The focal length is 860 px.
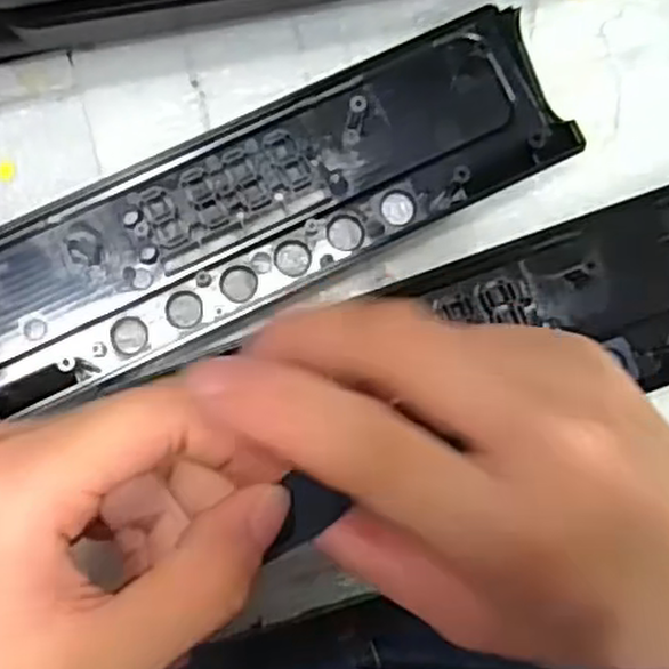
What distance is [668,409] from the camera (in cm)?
33.1

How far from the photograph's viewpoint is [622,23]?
337 mm

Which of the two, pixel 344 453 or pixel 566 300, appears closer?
pixel 344 453

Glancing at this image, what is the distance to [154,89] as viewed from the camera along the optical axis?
12.86 inches

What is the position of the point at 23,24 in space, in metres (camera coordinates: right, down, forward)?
(-0.108, -0.107, 0.297)

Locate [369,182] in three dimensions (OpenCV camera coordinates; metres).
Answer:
(0.013, -0.057, 0.324)

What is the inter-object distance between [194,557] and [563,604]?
80mm

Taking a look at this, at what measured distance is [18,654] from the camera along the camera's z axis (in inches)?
6.87

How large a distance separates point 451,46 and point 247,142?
8.7cm

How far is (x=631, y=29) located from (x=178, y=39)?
0.578 ft

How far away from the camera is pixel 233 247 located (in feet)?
1.038

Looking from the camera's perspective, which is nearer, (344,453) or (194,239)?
(344,453)

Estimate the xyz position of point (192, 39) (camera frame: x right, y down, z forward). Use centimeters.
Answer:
(-5.5, -11.4, 33.1)

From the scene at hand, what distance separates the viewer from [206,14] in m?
0.332

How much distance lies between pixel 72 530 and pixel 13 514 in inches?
0.59

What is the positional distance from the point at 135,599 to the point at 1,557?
0.098 feet

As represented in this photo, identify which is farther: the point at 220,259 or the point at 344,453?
the point at 220,259

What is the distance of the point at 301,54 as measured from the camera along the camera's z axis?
331 mm

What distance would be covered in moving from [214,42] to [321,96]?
0.048 metres

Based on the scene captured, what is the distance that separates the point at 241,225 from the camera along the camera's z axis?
316 millimetres

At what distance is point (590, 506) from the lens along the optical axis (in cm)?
18.3
